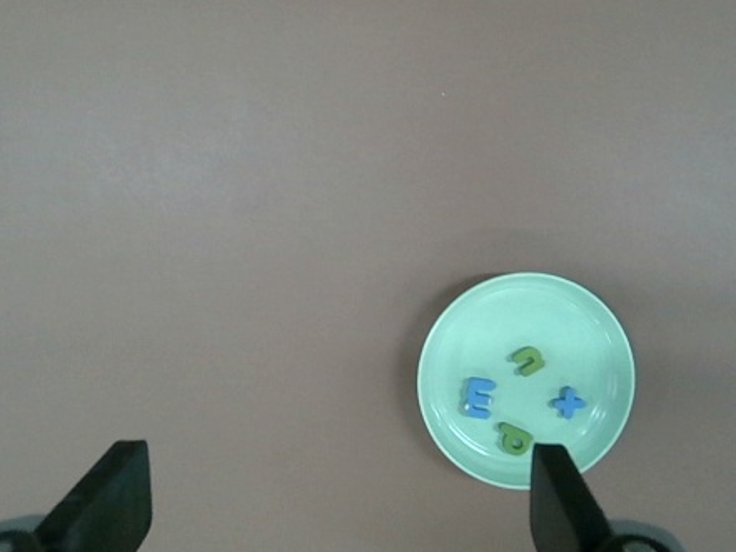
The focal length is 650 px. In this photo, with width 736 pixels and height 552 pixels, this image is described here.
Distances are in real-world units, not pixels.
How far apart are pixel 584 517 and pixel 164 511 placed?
1.940 feet

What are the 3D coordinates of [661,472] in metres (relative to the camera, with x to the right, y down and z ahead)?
(0.284, 0.190, 0.628)

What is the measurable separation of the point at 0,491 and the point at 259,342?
0.284 m

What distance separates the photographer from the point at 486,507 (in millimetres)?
631

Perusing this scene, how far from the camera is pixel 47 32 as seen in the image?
23.33 inches

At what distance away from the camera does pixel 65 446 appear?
0.626 metres

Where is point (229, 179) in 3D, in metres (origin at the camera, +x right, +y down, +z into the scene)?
(-0.130, -0.091, 0.605)

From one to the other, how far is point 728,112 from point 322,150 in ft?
1.279

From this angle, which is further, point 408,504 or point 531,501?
point 408,504

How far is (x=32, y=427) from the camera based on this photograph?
624 millimetres

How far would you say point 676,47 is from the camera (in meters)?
0.596

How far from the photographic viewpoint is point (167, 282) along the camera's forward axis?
0.613 meters

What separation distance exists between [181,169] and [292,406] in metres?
0.247

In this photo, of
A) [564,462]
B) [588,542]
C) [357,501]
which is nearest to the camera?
[588,542]

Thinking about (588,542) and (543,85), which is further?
(543,85)

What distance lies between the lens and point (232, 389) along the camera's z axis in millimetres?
622

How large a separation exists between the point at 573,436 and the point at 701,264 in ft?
0.675

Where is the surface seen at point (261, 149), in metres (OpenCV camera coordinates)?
(-0.100, -0.119, 0.603)

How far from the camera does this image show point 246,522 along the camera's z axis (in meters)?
0.633

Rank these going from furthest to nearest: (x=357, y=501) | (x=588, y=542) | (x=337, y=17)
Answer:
1. (x=357, y=501)
2. (x=337, y=17)
3. (x=588, y=542)

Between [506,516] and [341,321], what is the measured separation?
24.6 cm

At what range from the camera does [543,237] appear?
2.003 feet

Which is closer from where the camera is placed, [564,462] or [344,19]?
[564,462]
